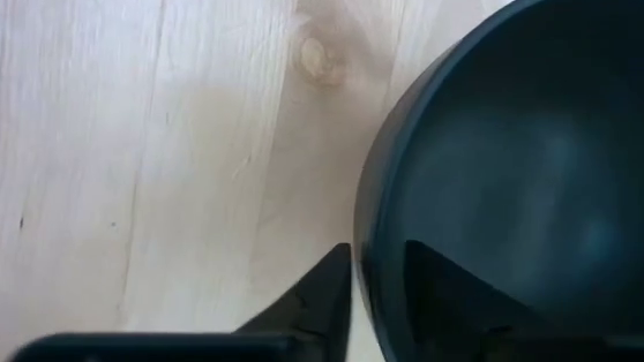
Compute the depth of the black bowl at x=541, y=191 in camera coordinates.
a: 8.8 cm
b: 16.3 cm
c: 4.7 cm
b
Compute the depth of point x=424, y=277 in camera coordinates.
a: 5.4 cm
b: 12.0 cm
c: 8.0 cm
c
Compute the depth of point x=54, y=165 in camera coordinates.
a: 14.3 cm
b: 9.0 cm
a
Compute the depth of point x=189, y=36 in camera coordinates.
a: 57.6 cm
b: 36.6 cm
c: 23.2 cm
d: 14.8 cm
d
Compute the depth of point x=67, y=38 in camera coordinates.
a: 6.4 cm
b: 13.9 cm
b
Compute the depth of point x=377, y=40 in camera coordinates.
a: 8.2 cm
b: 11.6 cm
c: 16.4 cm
c
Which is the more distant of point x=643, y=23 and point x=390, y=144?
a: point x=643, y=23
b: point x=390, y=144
a
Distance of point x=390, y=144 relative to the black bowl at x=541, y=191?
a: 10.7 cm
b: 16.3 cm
a
